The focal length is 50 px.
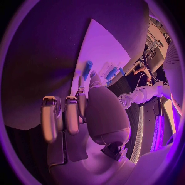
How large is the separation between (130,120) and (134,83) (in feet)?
4.88

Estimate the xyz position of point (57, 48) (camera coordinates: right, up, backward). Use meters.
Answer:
(-0.052, 0.054, -0.059)

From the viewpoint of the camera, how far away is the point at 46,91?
10.5 centimetres

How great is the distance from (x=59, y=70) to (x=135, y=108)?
287.8 centimetres

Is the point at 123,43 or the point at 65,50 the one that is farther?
the point at 123,43

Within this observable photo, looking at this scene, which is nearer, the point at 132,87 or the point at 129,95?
the point at 129,95

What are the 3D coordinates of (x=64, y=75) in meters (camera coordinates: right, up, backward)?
(-0.063, 0.032, -0.113)

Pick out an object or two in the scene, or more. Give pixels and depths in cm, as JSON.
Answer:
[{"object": "blue peg", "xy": [87, 69], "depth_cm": 11.9}, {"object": "white task board", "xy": [101, 50], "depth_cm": 11.3}]

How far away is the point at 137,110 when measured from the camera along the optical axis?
6.261 feet

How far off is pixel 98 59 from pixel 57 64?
0.10 m

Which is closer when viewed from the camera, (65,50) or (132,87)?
(65,50)

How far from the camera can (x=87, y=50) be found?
0.09 meters

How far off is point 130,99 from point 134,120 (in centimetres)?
193.0

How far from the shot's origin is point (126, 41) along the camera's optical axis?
4.82 inches

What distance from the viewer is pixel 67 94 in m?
0.18

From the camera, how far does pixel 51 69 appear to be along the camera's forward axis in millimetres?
79

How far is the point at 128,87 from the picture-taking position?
2.17 m

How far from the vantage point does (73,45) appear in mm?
72
